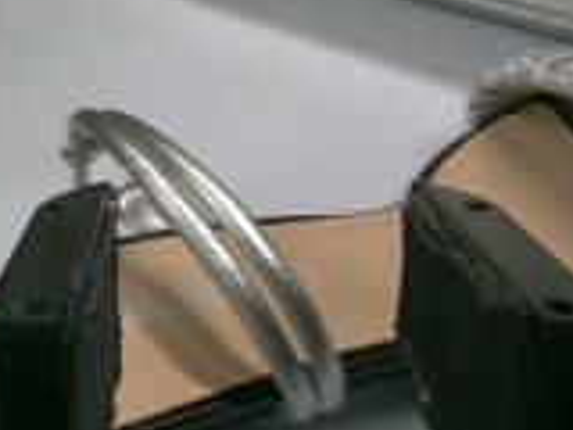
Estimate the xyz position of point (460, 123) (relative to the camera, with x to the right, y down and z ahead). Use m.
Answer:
(0.059, -0.032, 0.280)

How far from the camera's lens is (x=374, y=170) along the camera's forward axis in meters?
0.27

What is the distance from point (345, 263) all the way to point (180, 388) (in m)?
0.05

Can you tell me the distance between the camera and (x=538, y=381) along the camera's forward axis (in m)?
0.07

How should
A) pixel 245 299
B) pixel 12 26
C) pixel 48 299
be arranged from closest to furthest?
pixel 48 299
pixel 245 299
pixel 12 26

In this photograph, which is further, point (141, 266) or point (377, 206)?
point (377, 206)

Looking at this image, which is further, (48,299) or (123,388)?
(123,388)

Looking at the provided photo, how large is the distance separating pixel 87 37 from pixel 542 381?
0.983ft

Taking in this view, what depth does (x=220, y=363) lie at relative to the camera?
6.31 inches

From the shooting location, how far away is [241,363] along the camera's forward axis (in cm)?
16.1

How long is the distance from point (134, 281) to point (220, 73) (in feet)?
0.51

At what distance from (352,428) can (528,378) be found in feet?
0.43

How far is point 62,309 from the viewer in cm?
7.3

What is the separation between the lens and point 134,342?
0.531 feet

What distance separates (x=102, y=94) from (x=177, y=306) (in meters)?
0.16

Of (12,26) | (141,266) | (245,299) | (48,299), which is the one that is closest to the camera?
(48,299)

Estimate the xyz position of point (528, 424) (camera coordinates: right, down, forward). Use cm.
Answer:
(2.2, 2.0, 7.6)

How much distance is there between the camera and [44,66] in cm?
32.3

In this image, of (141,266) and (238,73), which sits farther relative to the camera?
(238,73)

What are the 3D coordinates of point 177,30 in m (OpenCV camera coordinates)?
(-0.048, -0.080, 0.334)

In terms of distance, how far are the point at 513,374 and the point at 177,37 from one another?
28.0 centimetres

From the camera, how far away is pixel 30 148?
0.28m

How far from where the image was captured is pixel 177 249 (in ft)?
0.59
